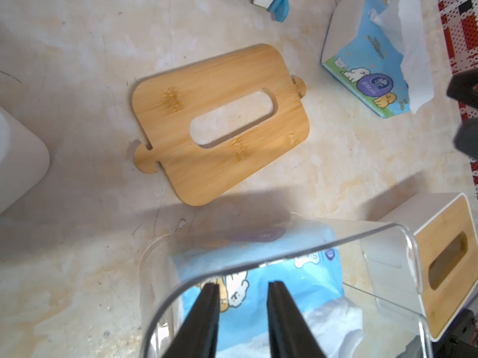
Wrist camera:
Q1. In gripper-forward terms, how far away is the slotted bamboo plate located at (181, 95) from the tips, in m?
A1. Looks like 0.139 m.

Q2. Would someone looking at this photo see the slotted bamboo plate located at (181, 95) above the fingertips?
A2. Yes.

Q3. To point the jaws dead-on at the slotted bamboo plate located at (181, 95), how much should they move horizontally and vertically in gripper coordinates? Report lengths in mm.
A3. Shift 54 mm left and 58 mm up.

